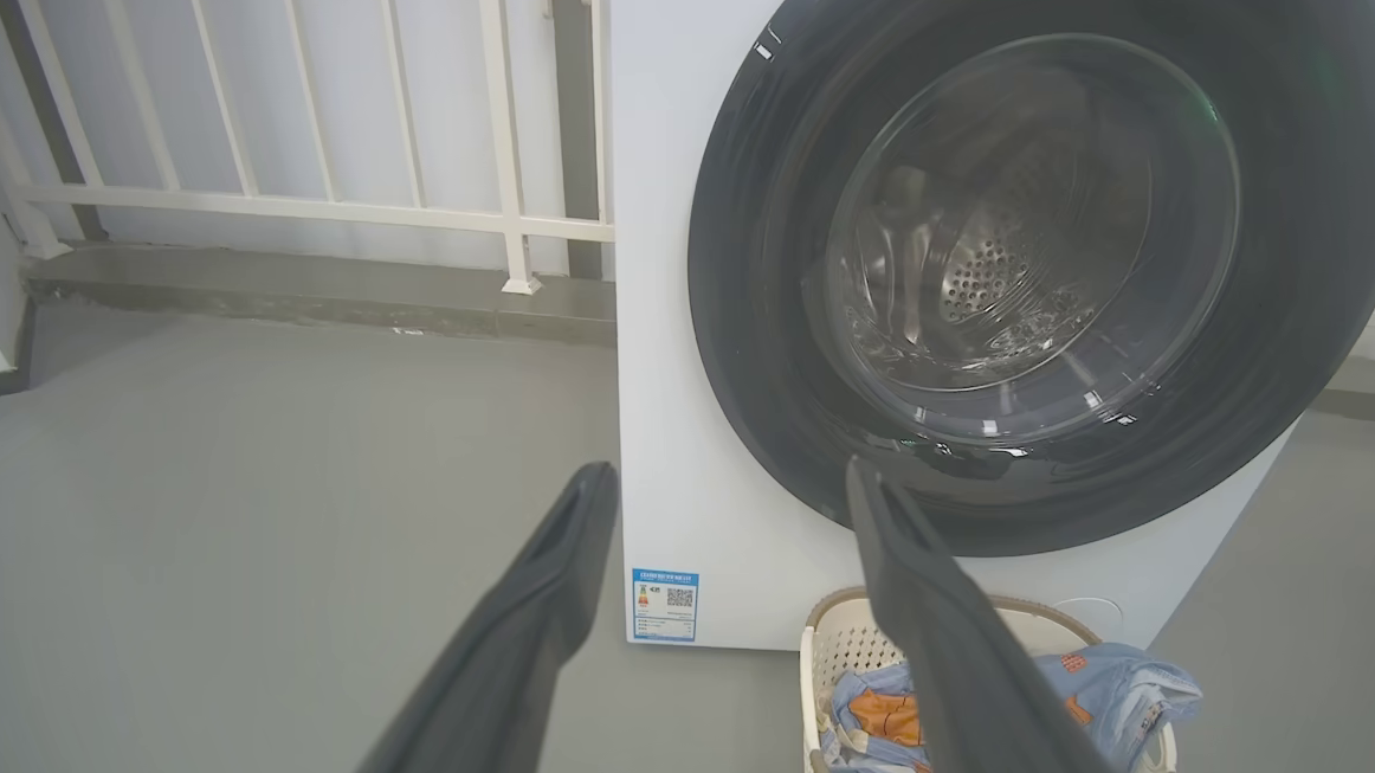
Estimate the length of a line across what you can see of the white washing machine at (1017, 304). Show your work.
True size ≈ 51.6 cm
Edges: (618, 304), (1373, 304)
Apparent size = 1373 - 618 = 755 px
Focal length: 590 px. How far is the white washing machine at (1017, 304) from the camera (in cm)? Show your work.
Distance = focal length * true size / apparent size = 590 * 51.6 / 755 = 40.3 cm
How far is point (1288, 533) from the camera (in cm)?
88.7
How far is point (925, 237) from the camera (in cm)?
44.6
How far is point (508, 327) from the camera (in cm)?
118.9
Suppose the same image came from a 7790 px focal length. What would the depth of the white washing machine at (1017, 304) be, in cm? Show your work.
Distance = focal length * true size / apparent size = 7790 * 51.6 / 755 = 532.4 cm
